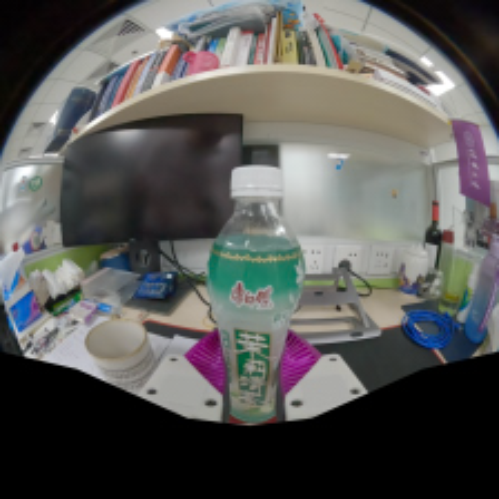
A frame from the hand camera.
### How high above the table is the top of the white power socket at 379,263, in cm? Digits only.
12.4

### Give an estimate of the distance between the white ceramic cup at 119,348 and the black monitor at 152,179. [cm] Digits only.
37.5

